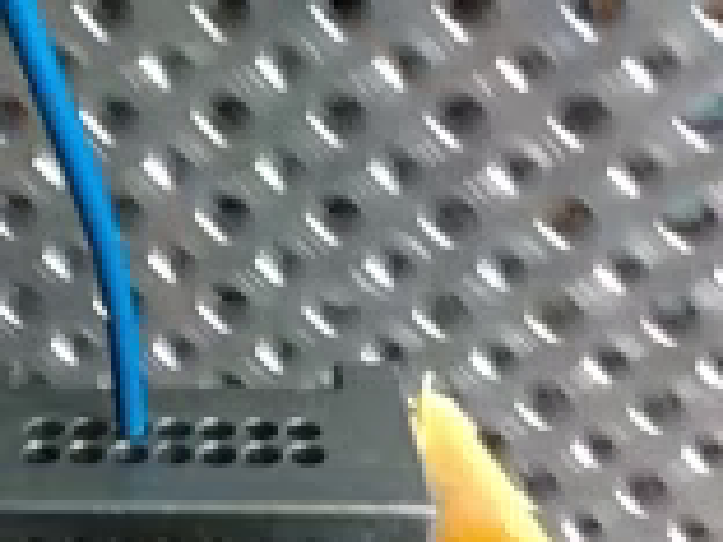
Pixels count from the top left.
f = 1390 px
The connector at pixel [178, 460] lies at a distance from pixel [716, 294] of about 16.6 cm.
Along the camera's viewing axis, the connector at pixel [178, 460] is 11.4 cm out.
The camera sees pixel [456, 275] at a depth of 25.9 cm.
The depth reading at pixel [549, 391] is 27.4 cm.
